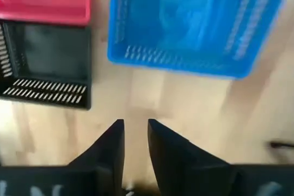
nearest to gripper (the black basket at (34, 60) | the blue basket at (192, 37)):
The blue basket
